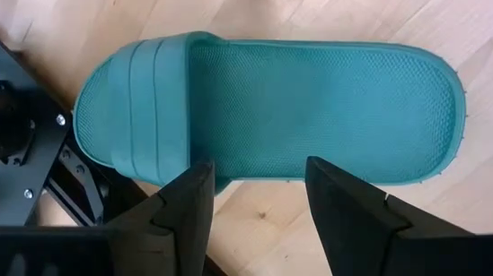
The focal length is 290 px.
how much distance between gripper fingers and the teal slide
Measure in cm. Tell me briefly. 8.0 cm.
